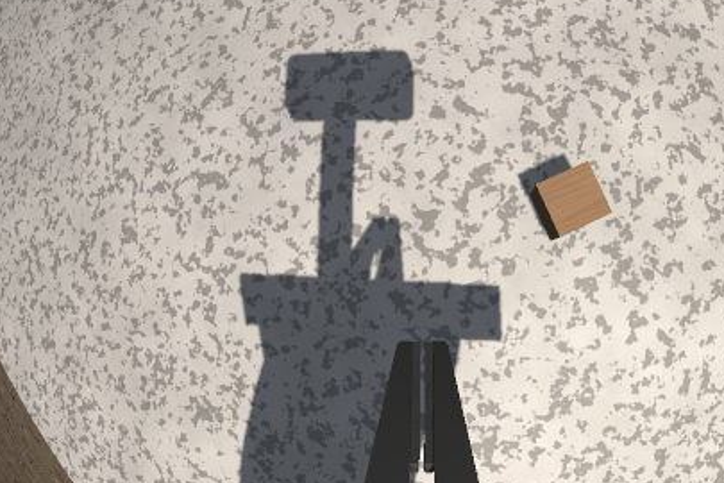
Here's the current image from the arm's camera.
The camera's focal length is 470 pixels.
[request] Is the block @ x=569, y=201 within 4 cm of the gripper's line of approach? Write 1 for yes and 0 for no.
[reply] 0
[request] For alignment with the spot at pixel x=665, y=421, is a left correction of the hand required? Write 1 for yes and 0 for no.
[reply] 0
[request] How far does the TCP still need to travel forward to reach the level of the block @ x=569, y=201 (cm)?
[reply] 10.7 cm
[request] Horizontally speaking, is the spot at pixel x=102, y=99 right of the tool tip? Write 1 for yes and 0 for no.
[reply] 0
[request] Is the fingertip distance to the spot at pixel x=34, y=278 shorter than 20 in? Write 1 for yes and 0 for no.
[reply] 1
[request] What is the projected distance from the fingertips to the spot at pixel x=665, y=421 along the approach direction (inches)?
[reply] 1.8 in
